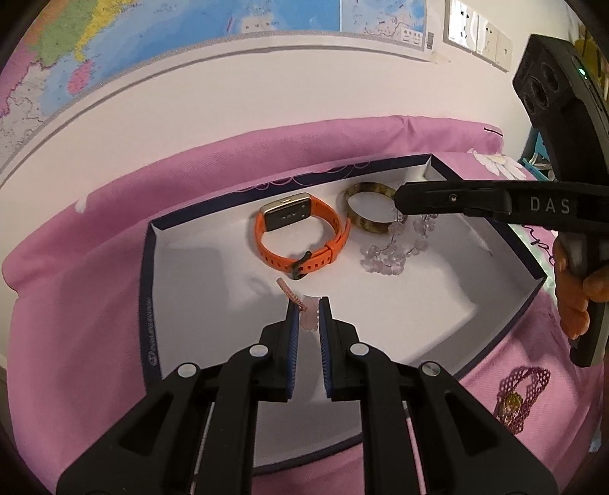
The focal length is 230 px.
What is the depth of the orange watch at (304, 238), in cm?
16.9
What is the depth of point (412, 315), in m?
0.144
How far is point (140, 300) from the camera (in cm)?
11.8
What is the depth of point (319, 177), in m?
0.200
